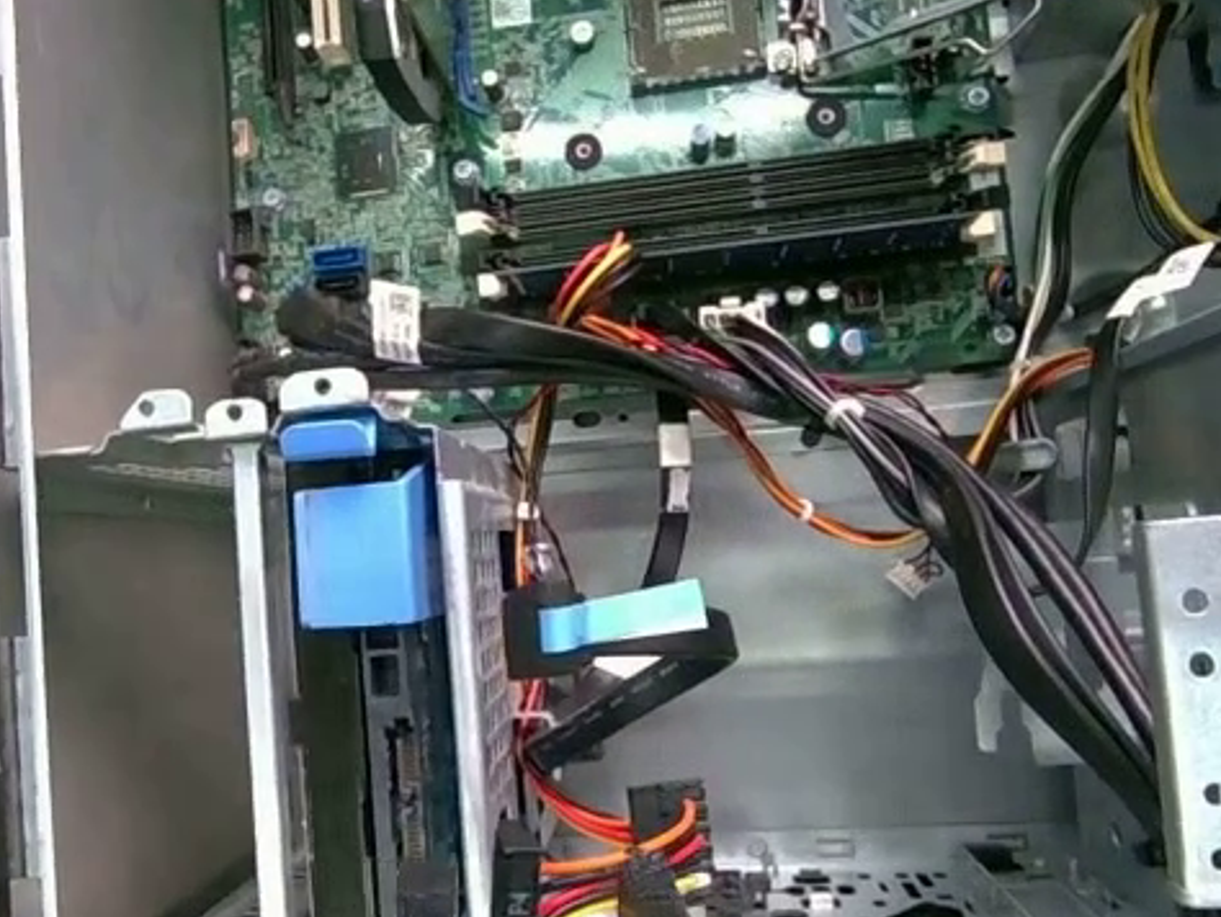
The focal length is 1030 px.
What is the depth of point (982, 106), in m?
0.302
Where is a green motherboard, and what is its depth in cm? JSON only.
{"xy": [601, 16], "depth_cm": 32.7}
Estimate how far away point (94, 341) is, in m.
0.261
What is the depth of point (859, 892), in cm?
29.2
